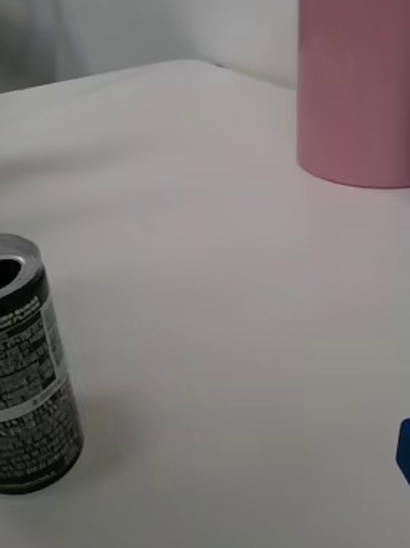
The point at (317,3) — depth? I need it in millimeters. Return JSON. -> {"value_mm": 469}
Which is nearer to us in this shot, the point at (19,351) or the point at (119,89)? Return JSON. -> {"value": "point at (19,351)"}
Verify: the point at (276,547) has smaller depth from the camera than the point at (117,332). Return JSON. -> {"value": true}
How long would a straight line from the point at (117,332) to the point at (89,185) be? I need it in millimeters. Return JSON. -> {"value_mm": 242}
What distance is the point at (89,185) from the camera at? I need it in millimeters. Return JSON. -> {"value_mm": 555}
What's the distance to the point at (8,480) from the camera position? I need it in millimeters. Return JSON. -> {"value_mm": 243}
